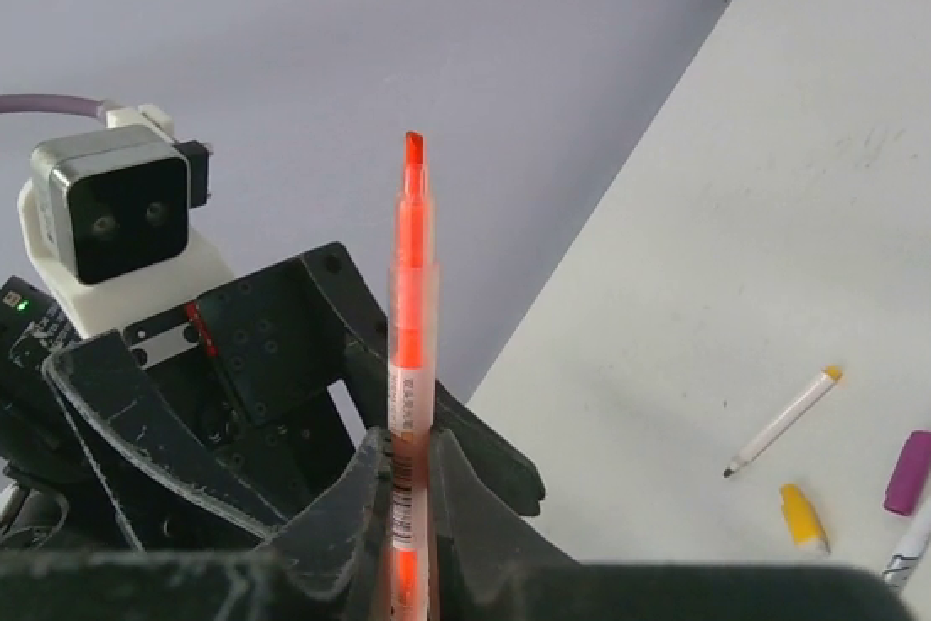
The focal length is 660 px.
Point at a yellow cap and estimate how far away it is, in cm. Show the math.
Location: (800, 515)
Endpoints: (784, 487), (815, 549)
Size in the image = √((815 - 784)² + (549 - 487)²) = 69 px
True size ≈ 3.7 cm
Distance from the camera = focal length × true size / size in the image = 660 × 3.7 / 69 = 35.4 cm
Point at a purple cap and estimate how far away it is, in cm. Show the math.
Location: (920, 448)
Endpoints: (894, 512), (927, 433)
Size in the image = √((927 - 894)² + (512 - 433)²) = 86 px
True size ≈ 4.2 cm
Distance from the camera = focal length × true size / size in the image = 660 × 4.2 / 86 = 32.2 cm
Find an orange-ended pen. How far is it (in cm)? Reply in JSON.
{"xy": [414, 270], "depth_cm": 12.7}
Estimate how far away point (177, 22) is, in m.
0.586
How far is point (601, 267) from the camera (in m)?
0.620
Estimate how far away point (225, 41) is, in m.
0.602
